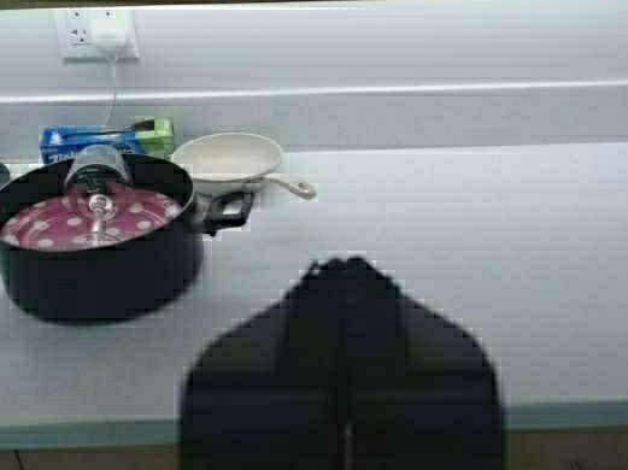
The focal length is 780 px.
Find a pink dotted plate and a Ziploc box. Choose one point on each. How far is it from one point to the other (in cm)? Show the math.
Pink dotted plate: at (62, 223), depth ≈ 90.9 cm
Ziploc box: at (150, 139), depth ≈ 110.2 cm
Difference across the image ≈ 13.2 cm
Depth difference = 110.2 - 90.9 = 19.3 cm
Straight-line distance = sqrt(difference across the image^2 + depth difference^2) = sqrt(13.2^2 + 19.3^2) = 23.4 cm
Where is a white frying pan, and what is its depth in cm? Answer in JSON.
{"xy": [224, 163], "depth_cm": 115.3}
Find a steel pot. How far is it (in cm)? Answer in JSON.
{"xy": [118, 281], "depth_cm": 81.1}
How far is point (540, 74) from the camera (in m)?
1.179
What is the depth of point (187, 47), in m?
1.124
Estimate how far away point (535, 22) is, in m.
1.141
